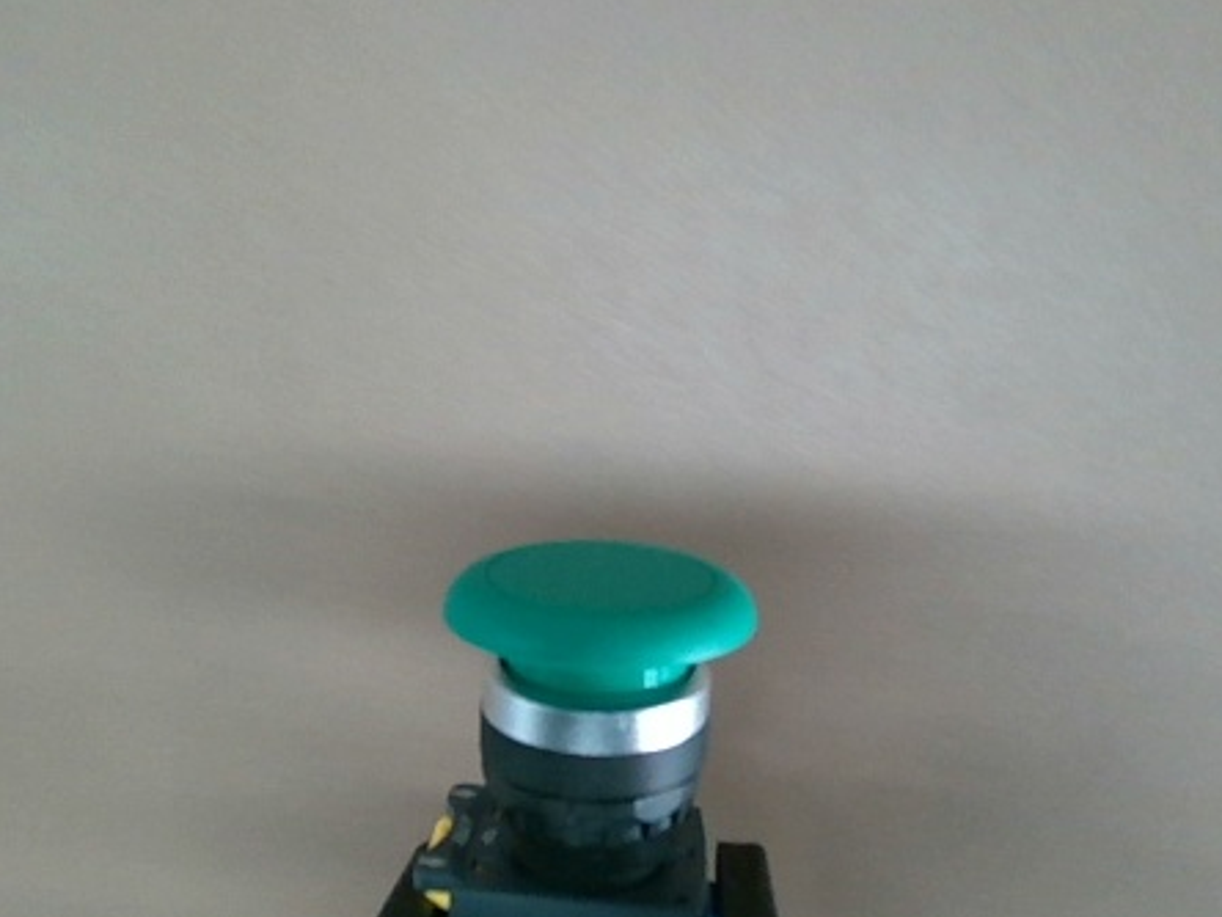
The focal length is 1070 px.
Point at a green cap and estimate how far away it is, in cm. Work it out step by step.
Location: (598, 626)
Edges: (449, 623), (755, 623)
Size in pixels = 755 − 449 = 306 px
Real size ≈ 3.8 cm
Distance from the camera = focal length × real size / size in pixels = 1070 × 3.8 / 306 = 13.3 cm
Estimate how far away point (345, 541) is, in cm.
22.0
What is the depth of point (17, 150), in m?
0.217
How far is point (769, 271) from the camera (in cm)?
20.8
